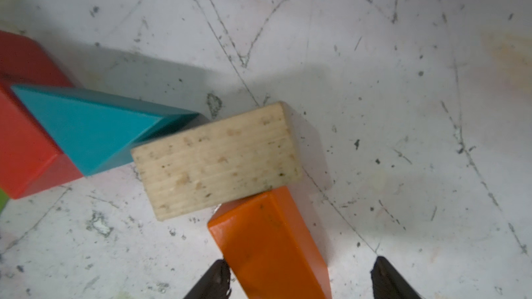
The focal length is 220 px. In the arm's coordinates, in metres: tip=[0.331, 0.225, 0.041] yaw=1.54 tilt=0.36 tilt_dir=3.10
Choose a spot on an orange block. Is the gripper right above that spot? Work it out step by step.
Orange block: at (268, 242)
Where the gripper would land: (299, 273)
Gap right in the image: about -0.012 m
Gap up in the image: about 0.015 m
Image right, in the arm's axes = (cos(yaw), sin(yaw)) = (cos(1.54), sin(1.54)) = (0.031, 1.000)
Image up, in the arm's axes = (-sin(yaw), cos(yaw)) = (-1.000, 0.031)
Move = gap right * image right + gap up * image up = -0.012 * (0.031, 1.000) + 0.015 * (-1.000, 0.031) = (-0.015, -0.012) m
New position = tip + move = (0.331, 0.225) + (-0.015, -0.012) = (0.316, 0.213) m
Length of the move = sqrt((-0.015)^2 + (-0.012)^2) = 0.019 m
Lined up (within 0.02 m)? 0.019 < 0.02, so yes
